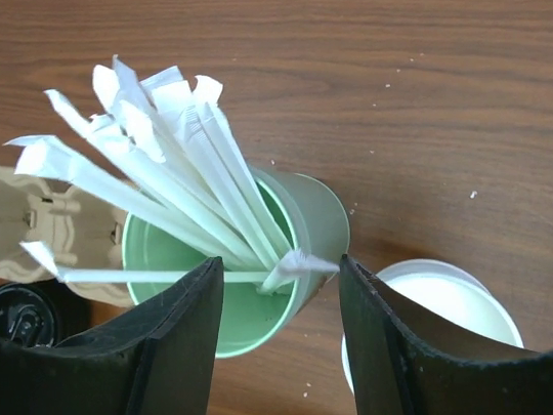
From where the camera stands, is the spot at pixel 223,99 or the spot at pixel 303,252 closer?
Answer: the spot at pixel 303,252
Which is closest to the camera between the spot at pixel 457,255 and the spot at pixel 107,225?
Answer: the spot at pixel 457,255
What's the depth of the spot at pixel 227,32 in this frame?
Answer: 37.4 centimeters
